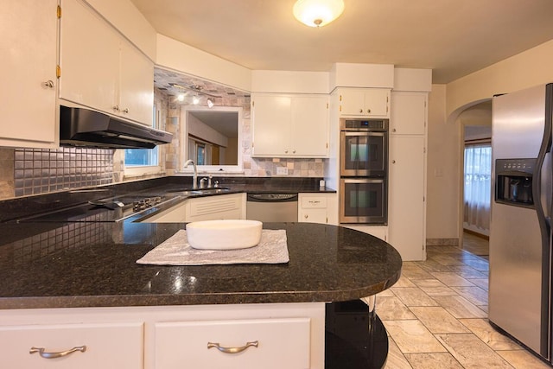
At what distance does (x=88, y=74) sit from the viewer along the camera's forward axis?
1641 mm

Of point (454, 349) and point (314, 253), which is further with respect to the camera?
point (454, 349)

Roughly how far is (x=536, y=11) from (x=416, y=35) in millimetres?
847

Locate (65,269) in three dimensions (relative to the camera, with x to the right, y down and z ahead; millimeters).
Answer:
(-594, 238, 771)

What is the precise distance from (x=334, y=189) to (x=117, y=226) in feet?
8.31

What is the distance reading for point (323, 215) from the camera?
3404mm

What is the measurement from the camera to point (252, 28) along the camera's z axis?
2.49 meters

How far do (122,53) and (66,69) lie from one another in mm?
673

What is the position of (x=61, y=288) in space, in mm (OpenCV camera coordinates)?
(-508, 245, 649)

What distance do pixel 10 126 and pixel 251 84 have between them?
9.04ft

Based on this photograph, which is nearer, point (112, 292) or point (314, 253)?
point (112, 292)

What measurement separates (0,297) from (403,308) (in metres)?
2.57

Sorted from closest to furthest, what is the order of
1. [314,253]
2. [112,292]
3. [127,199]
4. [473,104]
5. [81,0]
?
1. [112,292]
2. [314,253]
3. [81,0]
4. [127,199]
5. [473,104]

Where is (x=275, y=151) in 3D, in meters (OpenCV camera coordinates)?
(-0.02, -0.44, 3.67)

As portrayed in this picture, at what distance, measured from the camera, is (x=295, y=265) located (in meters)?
0.83

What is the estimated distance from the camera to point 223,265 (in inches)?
31.9

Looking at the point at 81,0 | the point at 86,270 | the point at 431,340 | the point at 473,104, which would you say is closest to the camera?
the point at 86,270

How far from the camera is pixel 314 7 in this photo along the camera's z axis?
1643 mm

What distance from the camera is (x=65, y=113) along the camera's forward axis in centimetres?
145

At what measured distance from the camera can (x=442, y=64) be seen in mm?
3266

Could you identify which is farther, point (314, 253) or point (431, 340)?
point (431, 340)

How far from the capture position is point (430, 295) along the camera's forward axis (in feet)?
8.51

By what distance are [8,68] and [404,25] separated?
2.72m
